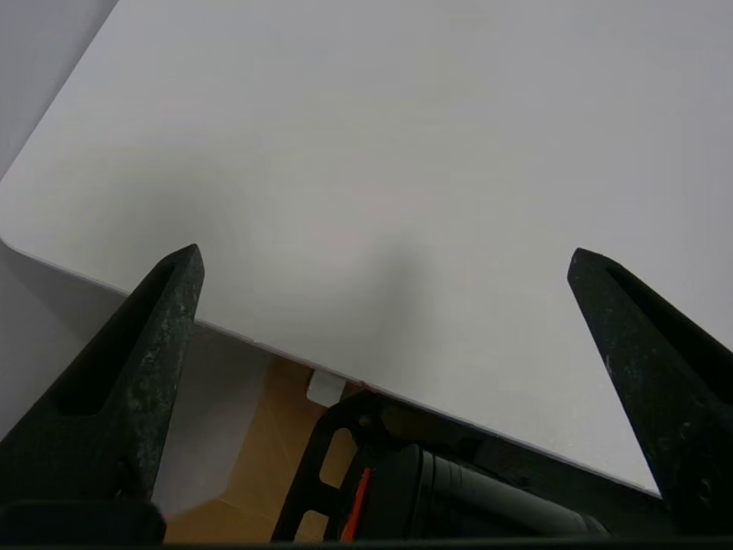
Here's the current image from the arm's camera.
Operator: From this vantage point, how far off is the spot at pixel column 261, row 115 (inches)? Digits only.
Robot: 9.6
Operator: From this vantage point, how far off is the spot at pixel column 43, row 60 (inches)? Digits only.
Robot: 9.4
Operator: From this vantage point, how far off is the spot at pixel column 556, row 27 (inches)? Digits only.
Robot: 10.2
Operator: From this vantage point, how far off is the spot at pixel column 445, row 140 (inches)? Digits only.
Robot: 9.4
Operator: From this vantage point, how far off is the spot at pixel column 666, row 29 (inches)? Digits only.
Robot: 10.2
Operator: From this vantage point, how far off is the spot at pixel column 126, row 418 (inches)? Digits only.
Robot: 2.9
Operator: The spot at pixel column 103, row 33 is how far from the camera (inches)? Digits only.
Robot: 10.2
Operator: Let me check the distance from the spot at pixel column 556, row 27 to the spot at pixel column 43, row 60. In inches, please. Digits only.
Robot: 10.3
